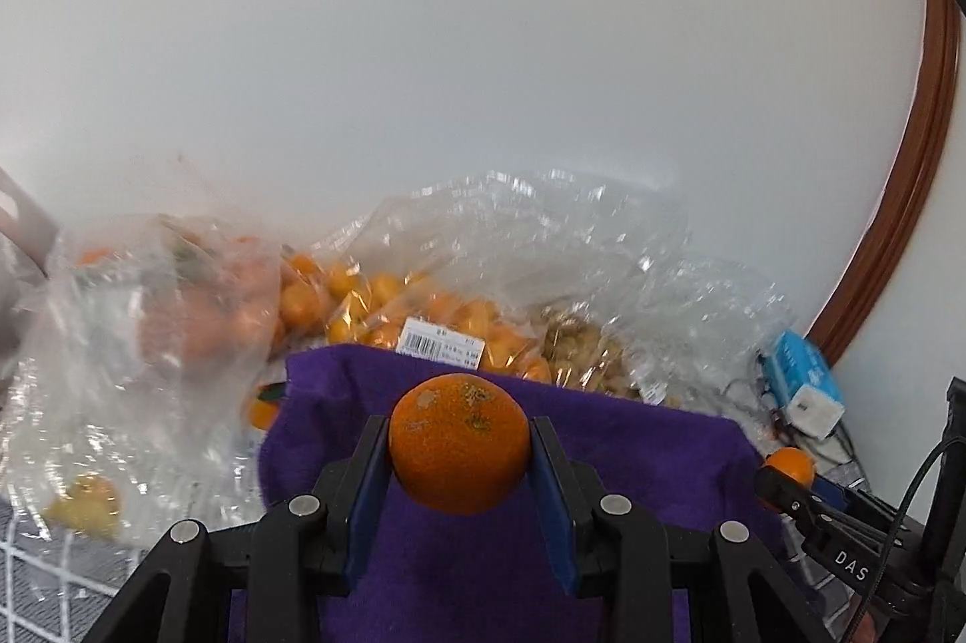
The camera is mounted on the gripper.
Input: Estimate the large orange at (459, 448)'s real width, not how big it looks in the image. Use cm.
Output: Somewhere near 3.7 centimeters.
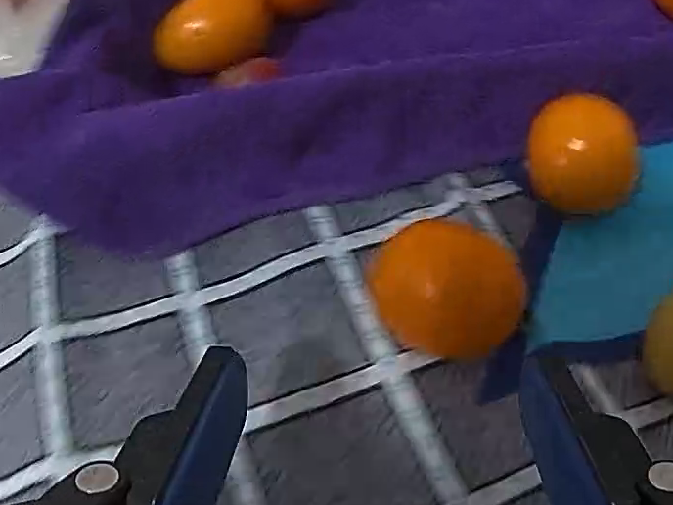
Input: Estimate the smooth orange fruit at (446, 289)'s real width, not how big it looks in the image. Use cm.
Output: Somewhere near 3.6 centimeters.
